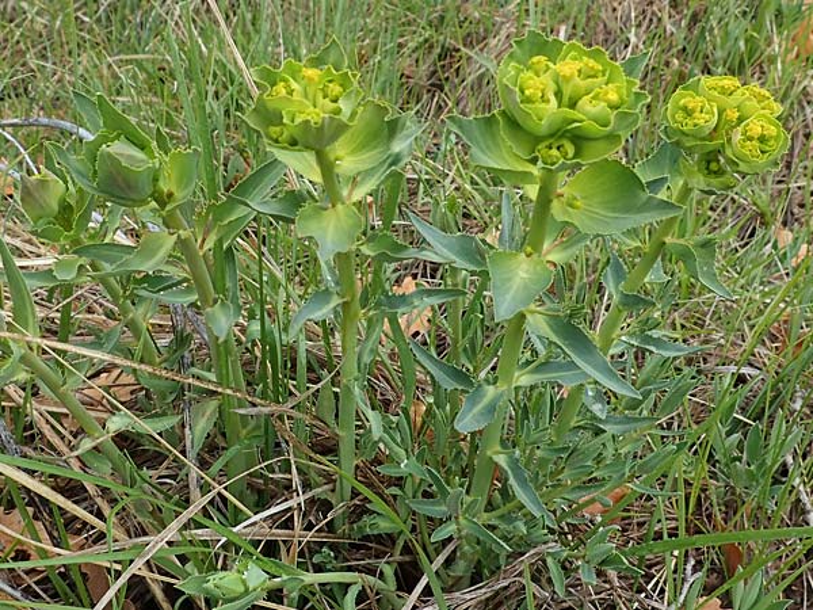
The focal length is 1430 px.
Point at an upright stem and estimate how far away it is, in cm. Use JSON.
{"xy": [346, 338], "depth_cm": 51.6}
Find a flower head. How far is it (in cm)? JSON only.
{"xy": [725, 128], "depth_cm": 46.4}
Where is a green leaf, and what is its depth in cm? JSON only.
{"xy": [609, 201], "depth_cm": 44.8}
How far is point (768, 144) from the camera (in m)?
0.456
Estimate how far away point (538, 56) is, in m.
0.447
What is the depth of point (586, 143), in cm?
42.8
